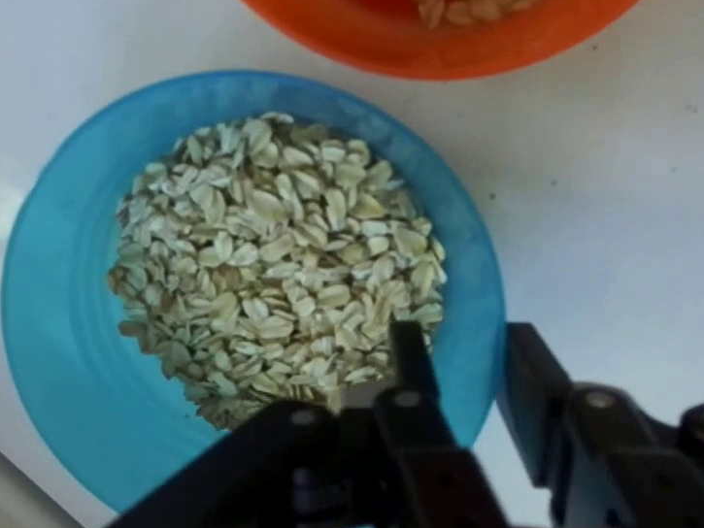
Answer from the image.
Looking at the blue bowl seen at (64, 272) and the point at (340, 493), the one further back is the blue bowl seen at (64, 272).
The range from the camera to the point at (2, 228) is 213 mm.
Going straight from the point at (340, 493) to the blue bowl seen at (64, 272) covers 104 mm.
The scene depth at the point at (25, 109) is 203 mm.
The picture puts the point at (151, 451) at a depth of 196 mm.
